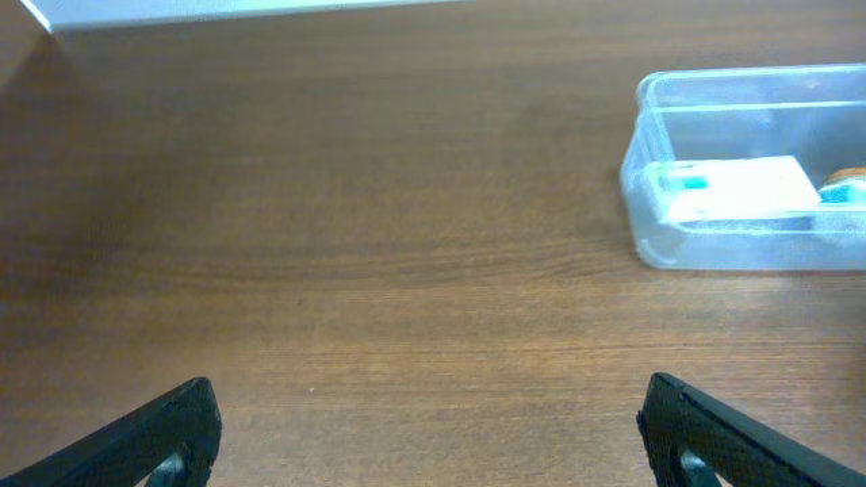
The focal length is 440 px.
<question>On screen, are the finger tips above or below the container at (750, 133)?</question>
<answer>below</answer>
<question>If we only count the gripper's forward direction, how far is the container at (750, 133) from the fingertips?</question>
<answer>12.5 in</answer>
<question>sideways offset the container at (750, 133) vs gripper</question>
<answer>10.9 in to the right</answer>
